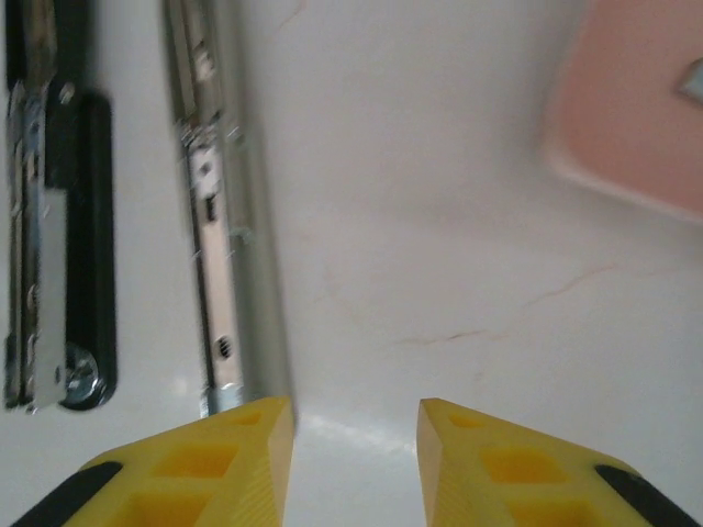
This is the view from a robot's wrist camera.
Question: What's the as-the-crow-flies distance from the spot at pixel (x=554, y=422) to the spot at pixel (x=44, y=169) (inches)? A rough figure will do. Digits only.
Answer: 9

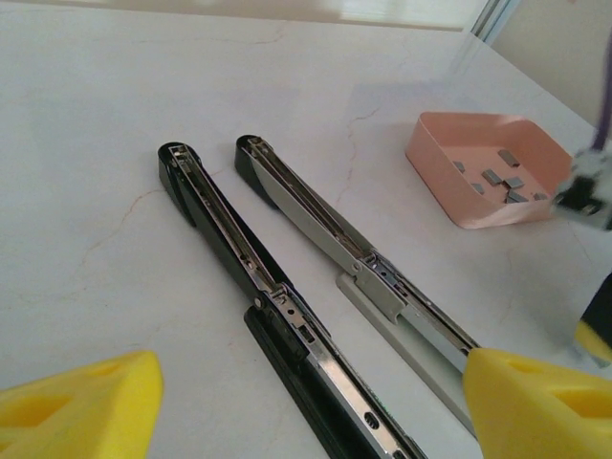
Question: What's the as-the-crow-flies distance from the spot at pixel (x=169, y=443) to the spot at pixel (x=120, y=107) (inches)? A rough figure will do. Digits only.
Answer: 11

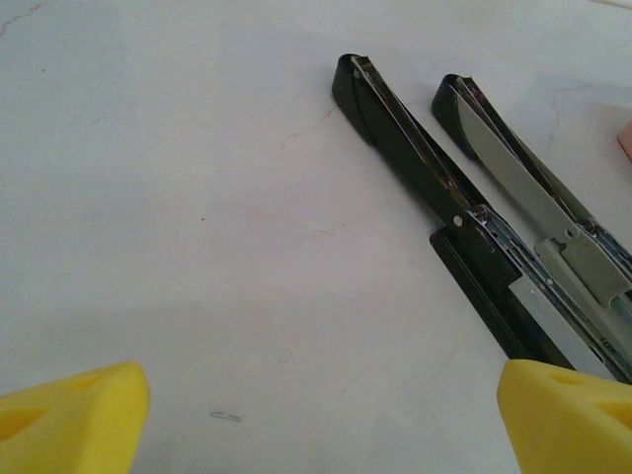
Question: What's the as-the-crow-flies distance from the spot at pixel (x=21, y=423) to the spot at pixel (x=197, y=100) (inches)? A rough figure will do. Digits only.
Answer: 8

